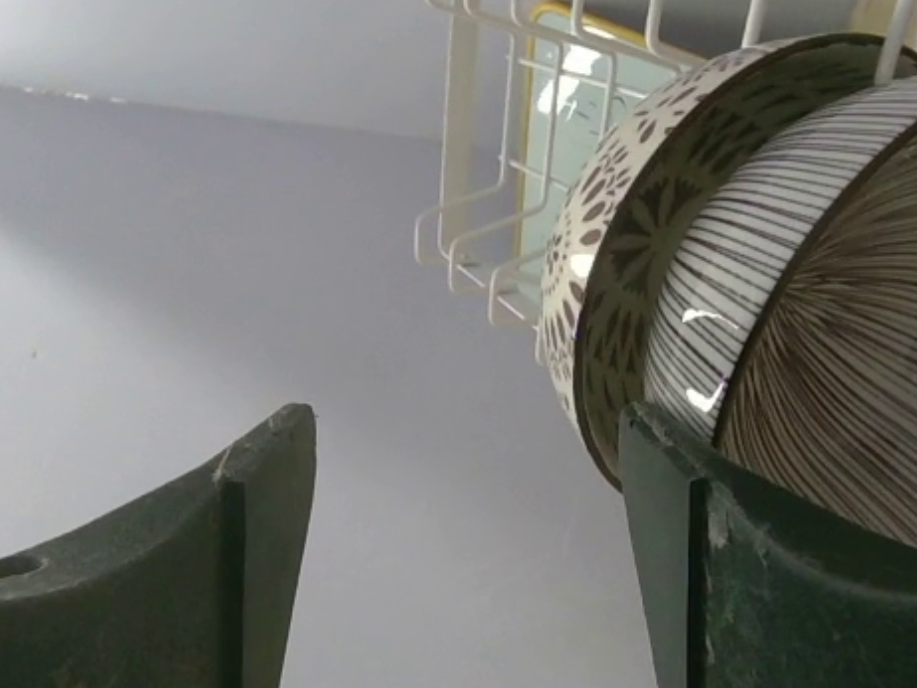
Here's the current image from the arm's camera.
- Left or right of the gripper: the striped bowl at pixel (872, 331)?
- Right
